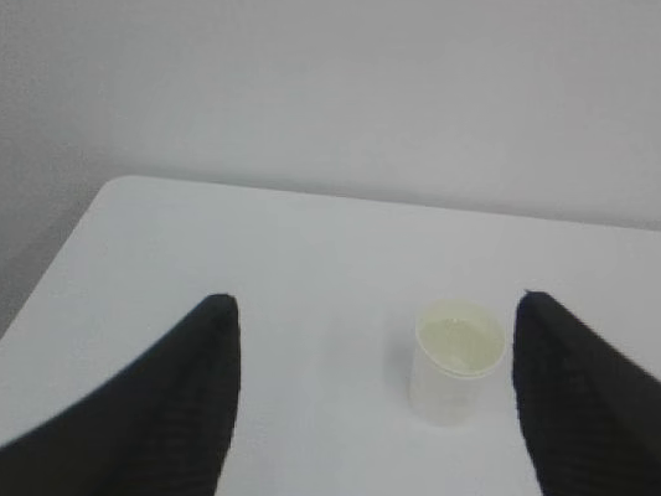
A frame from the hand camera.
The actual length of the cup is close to 99 millimetres.
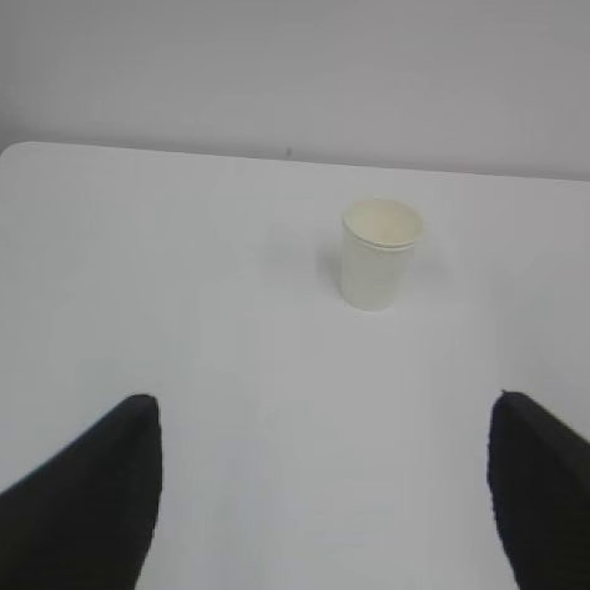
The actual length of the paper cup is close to 102 millimetres.
